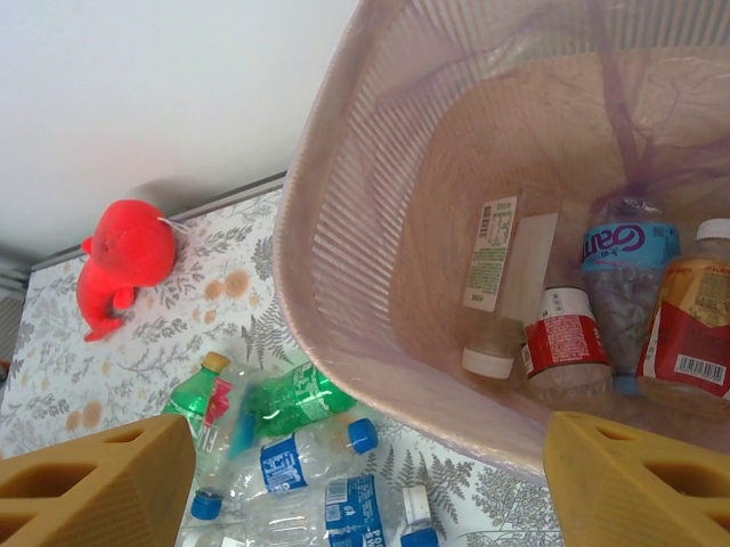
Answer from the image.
Q: Sharing only one half of the picture, right or left, which half would mostly show the bottle at column 686, row 358?
A: right
Q: Laying a cloth over one half of the frame, right or left, which half leaves the bottle at column 686, row 358 uncovered?
A: left
